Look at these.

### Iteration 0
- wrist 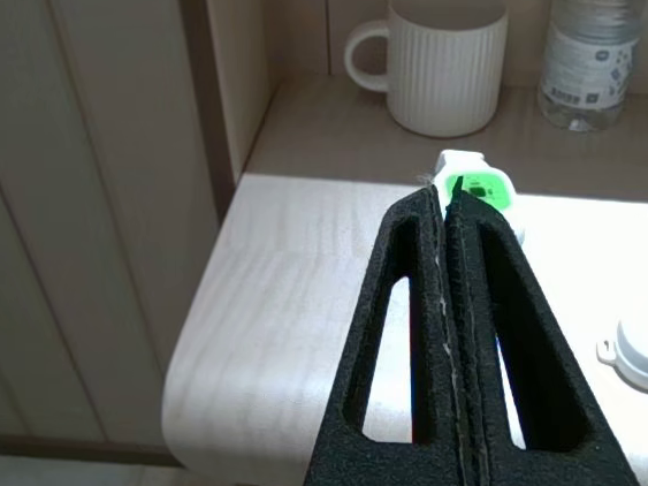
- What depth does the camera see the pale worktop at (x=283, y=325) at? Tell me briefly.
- Somewhere near 17.9 in.
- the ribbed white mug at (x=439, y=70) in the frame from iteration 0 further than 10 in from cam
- Yep
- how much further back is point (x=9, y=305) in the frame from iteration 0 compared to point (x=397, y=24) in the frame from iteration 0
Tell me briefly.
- Roughly 15.4 in farther from the camera.

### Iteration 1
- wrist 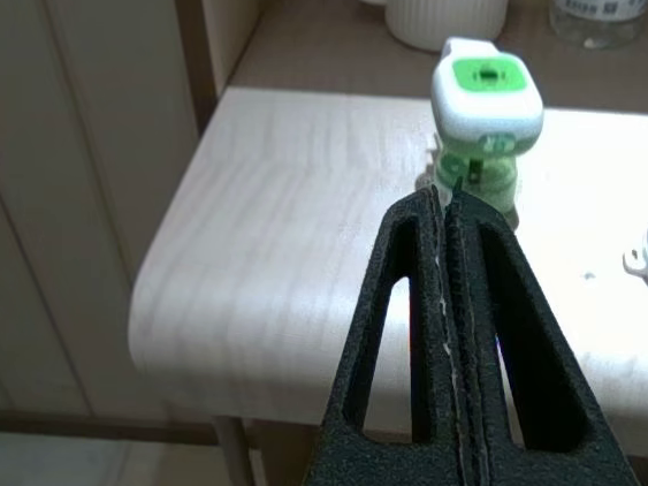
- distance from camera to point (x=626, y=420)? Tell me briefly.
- Approximately 13.8 in.
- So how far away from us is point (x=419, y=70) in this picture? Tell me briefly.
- 20.6 in from the camera.
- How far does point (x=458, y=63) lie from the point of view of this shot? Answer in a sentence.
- Its depth is about 14.4 in.
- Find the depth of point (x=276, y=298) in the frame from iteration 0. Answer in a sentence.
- That's 18.5 in.

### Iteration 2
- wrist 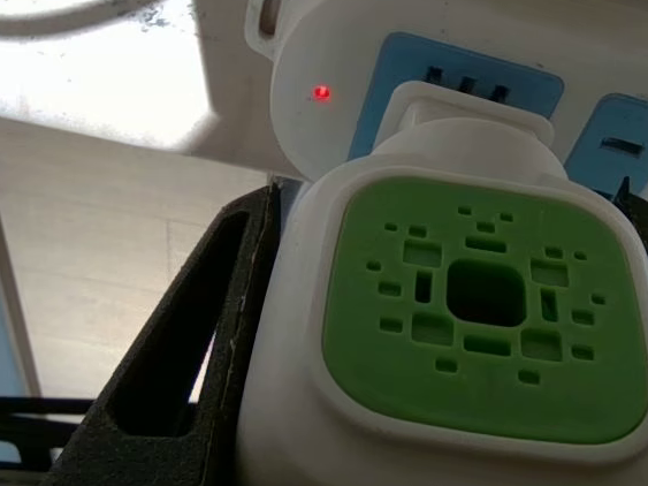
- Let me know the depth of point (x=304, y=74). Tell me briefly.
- Maybe 5.3 in.
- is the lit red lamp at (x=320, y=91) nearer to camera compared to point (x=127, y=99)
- Yep
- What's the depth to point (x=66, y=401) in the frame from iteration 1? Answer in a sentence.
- It's about 42.3 in away.

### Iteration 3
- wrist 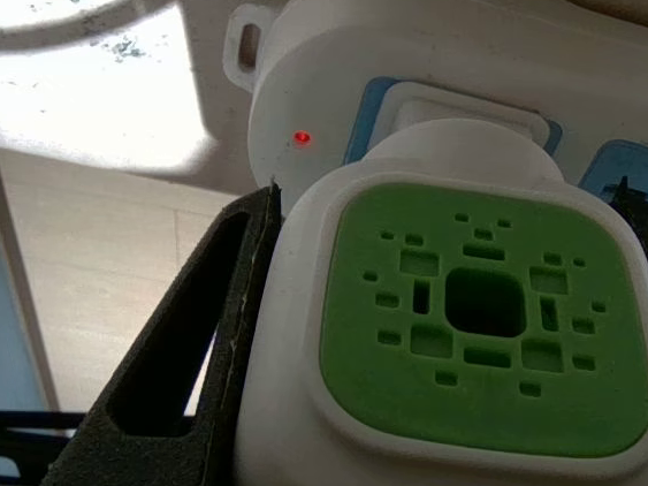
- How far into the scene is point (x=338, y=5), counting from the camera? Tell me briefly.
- Roughly 4.5 in from the viewpoint.
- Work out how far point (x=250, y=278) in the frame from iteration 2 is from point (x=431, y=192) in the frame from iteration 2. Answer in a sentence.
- I'd say 1.0 in.
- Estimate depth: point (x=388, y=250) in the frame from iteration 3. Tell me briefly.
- About 3.3 in from the camera.
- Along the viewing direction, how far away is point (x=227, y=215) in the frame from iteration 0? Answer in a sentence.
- The camera is 21.0 in from point (x=227, y=215) in the frame from iteration 0.
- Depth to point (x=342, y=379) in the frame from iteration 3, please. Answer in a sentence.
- I'd estimate 2.9 in.
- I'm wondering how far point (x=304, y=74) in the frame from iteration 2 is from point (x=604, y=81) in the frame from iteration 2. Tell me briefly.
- Somewhere around 2.1 in.
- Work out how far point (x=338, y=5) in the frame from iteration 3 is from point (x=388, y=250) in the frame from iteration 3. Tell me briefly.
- 1.9 in
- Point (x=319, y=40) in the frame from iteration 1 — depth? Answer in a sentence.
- It's roughly 22.0 in from the lens.
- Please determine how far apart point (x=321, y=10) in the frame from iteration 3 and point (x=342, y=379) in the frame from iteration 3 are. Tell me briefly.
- Estimated: 2.5 in.
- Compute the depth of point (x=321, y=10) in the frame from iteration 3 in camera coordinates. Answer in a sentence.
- That's 4.6 in.
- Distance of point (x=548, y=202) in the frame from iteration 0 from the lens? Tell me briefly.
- 20.7 in.
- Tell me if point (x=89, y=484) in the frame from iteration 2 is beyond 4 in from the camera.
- Nope
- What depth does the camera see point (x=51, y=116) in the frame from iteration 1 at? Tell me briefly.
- Roughly 28.2 in from the viewpoint.
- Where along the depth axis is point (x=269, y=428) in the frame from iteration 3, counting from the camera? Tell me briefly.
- About 2.9 in.
